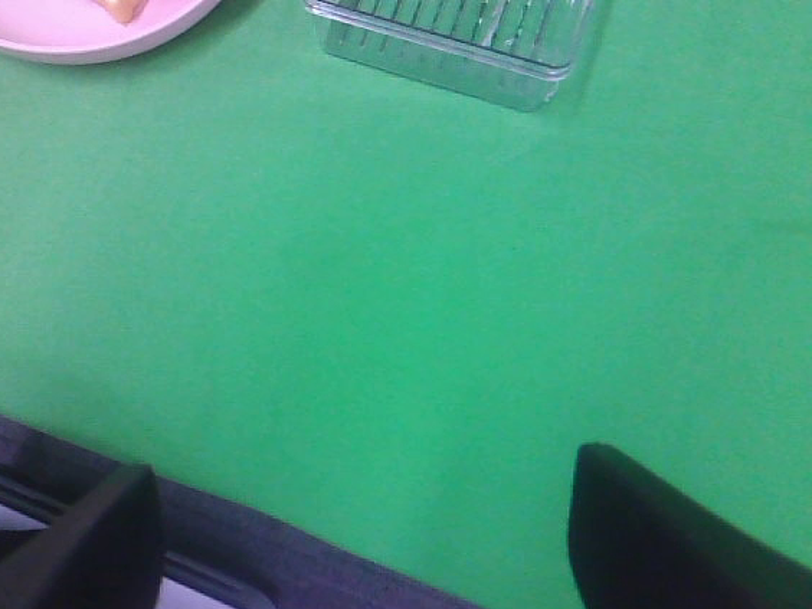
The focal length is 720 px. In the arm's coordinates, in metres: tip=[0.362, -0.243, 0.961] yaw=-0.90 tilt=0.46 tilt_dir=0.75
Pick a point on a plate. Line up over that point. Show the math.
Plate: at (65, 32)
Going straight down, the gripper lands at: (358, 429)
Gap right in the picture ≈ -0.152 m
Gap up in the picture ≈ 0.203 m
Picture right, in the arm's axes = (cos(yaw), sin(yaw)) = (cos(-0.90), sin(-0.90)) = (0.622, -0.783)
Picture up, in the arm's axes = (-sin(yaw), cos(yaw)) = (0.783, 0.622)
Move = gap right × picture right + gap up × picture up = -0.152 × (0.622, -0.783) + 0.203 × (0.783, 0.622) = (0.064, 0.245) m
Goal = tip + move = (0.362, -0.243) + (0.064, 0.245) = (0.426, 0.002) m
Length of the move = √(0.064² + 0.245²) = 0.253 m
Lined up already (within 0.02 m)? 0.253 ≥ 0.02, so no
